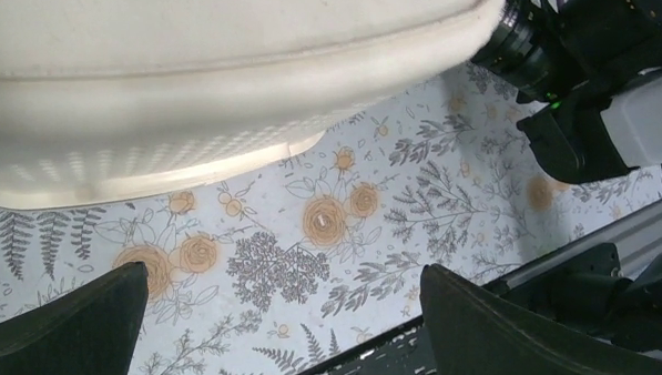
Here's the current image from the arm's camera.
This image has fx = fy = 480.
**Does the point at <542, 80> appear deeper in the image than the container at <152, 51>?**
Yes

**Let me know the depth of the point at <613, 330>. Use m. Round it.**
Around 0.43 m

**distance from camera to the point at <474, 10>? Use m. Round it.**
Around 0.18 m

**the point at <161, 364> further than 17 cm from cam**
Yes

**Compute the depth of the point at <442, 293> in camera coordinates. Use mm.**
Around 131 mm

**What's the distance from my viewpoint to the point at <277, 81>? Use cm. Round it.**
Around 14 cm

